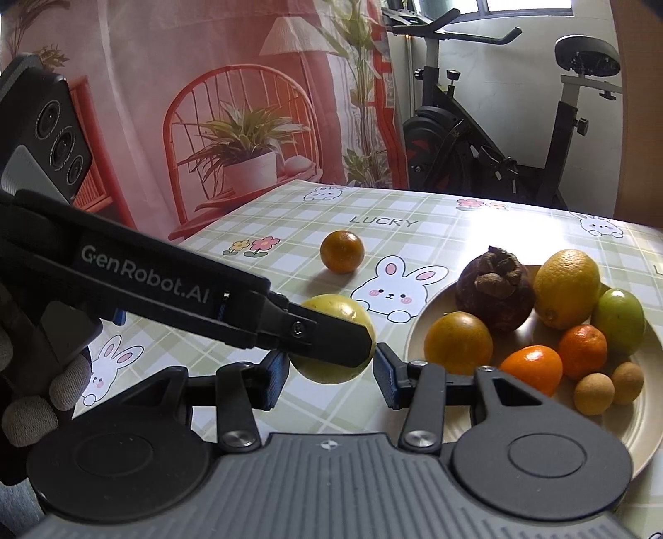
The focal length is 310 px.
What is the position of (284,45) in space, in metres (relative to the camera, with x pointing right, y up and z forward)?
(-0.114, 0.600, 0.650)

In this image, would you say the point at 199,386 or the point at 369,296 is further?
the point at 369,296

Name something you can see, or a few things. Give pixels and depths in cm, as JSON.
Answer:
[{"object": "plate", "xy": [435, 307], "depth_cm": 21.3}]

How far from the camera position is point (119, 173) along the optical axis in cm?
53.2

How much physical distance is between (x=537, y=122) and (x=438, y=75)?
1.476 ft

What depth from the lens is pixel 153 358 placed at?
0.838 ft

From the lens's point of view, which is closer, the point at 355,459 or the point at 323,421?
the point at 355,459

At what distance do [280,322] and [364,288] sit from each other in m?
0.197

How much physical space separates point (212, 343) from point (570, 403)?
0.930 ft

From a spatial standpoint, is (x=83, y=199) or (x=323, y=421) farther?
(x=83, y=199)

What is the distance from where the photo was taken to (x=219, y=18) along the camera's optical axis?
1.737 ft

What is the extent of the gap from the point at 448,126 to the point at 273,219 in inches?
35.51

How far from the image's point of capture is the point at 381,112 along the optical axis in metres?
1.050

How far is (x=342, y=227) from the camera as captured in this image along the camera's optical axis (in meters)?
0.414

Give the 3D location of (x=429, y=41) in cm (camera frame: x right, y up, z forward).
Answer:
(38.7, 87.8, 88.5)

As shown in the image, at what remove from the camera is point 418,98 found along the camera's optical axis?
134.3 centimetres

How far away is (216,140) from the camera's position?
64.7cm

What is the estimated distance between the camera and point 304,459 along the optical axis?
0.162 feet
